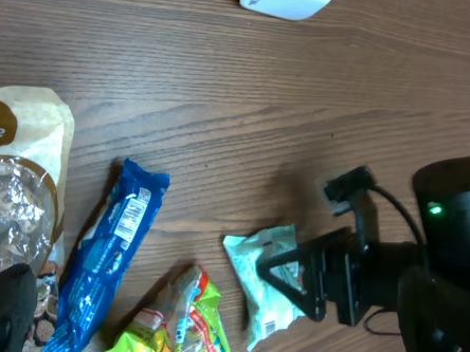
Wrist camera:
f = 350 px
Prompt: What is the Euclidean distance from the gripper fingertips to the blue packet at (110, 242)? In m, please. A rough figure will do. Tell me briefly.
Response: 0.22 metres, roughly.

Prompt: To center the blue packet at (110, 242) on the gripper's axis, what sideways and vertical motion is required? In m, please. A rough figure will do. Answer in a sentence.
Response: It's 0.09 metres left and 0.12 metres down in the gripper's frame.

